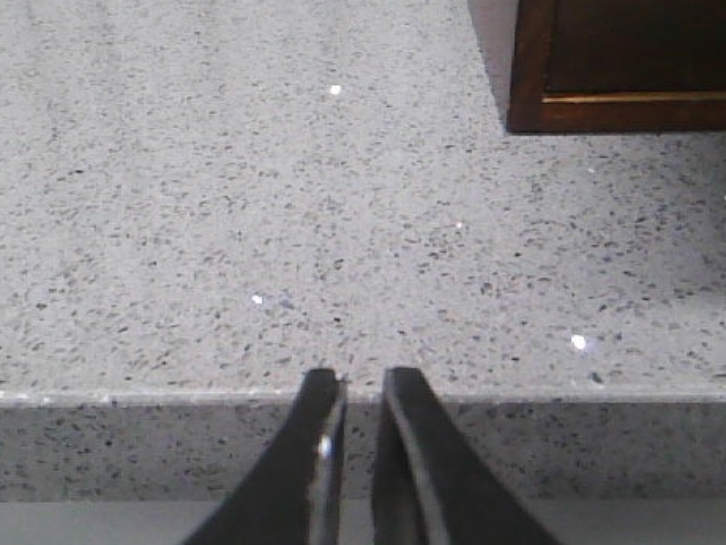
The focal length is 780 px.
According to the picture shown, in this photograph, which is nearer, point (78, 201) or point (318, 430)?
point (318, 430)

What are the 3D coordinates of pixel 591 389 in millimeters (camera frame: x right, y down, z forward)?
(54, 28, 189)

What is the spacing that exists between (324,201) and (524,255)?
0.220 feet

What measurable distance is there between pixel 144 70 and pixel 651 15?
0.208m

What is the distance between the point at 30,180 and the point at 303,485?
0.220 meters

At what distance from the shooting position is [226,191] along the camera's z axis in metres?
0.258

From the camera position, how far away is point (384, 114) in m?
0.296

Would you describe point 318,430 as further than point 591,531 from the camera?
No

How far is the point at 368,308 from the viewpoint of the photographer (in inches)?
8.40

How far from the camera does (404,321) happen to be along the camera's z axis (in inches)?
8.24

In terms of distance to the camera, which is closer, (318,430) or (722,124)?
(318,430)

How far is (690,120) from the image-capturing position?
0.270m

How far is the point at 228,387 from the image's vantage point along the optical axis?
194mm

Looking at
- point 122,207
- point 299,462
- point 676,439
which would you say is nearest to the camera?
point 299,462

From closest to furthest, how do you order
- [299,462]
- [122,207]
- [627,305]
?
[299,462]
[627,305]
[122,207]

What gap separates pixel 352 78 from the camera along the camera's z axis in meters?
0.322

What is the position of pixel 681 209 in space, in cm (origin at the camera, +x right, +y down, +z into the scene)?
(9.9, -2.0, 24.2)

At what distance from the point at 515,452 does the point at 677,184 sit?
0.113 m

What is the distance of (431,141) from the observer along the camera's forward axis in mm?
279

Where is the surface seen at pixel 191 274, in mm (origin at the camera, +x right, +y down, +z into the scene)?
(-50, 0, 227)

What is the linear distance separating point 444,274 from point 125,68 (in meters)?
0.193

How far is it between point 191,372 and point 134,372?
1.4 centimetres

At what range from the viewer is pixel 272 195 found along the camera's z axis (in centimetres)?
25.7
